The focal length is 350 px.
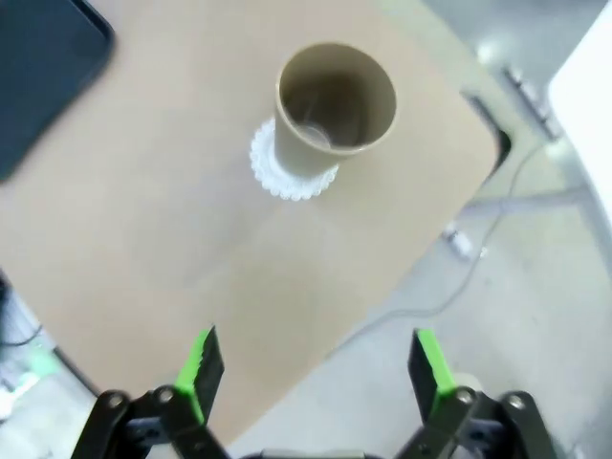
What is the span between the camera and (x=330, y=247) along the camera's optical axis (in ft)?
1.250

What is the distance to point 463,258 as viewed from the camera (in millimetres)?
1402

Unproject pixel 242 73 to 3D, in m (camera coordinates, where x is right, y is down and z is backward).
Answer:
(-0.075, -0.192, -0.366)

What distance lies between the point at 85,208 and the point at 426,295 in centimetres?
130.5

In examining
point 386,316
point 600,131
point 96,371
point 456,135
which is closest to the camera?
point 96,371

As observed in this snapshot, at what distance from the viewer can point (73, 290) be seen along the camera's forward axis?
0.333 meters

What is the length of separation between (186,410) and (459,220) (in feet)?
4.883

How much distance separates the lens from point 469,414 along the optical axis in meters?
0.080

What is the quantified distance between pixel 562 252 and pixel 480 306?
2.067ft

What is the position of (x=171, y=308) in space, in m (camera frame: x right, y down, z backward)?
(-0.147, 0.075, -0.353)

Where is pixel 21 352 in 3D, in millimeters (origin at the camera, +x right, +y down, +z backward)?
(-501, 198, -436)

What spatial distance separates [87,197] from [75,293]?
0.110m

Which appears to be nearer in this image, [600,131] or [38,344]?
[38,344]

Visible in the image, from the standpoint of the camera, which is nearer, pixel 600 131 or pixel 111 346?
pixel 111 346

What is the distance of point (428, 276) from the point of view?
1.376 metres

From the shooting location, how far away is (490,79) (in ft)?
4.792

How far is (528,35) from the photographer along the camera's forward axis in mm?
1516

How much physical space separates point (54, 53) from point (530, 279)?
1.882m

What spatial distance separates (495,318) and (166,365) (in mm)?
1511

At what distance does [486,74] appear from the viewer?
4.784ft

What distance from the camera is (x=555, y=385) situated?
1515mm

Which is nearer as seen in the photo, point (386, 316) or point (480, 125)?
point (480, 125)

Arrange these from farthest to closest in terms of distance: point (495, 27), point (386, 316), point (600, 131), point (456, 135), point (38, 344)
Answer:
point (495, 27)
point (386, 316)
point (600, 131)
point (38, 344)
point (456, 135)
